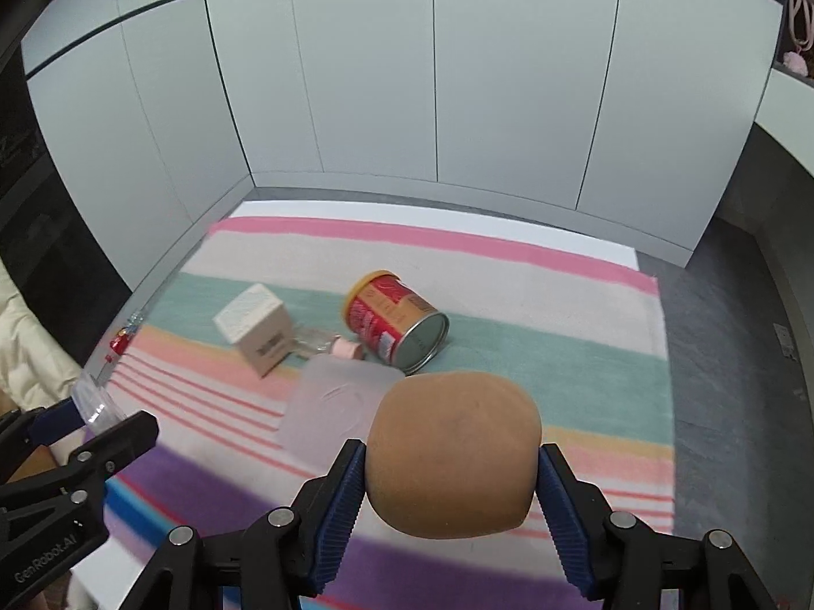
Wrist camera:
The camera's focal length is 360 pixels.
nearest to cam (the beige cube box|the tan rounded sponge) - The tan rounded sponge.
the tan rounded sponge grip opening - 2in.
